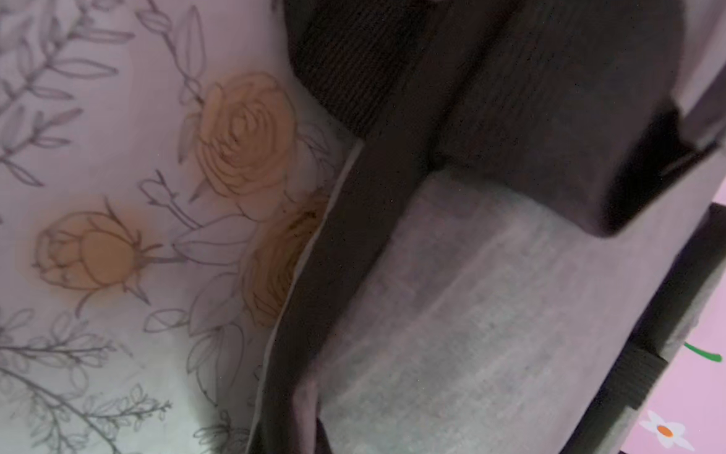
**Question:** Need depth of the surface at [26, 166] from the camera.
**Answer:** Approx. 62 mm

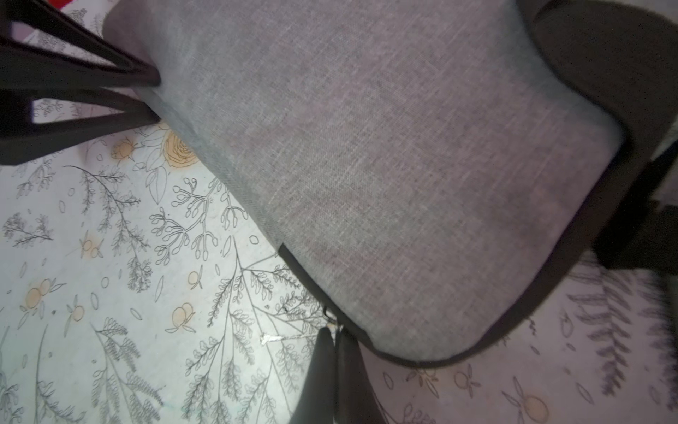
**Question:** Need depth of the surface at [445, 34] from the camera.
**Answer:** Approx. 95 mm

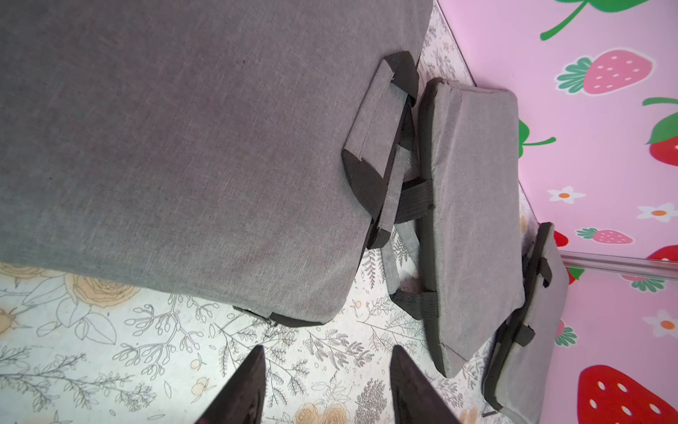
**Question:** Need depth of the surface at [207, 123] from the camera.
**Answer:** Approx. 157 mm

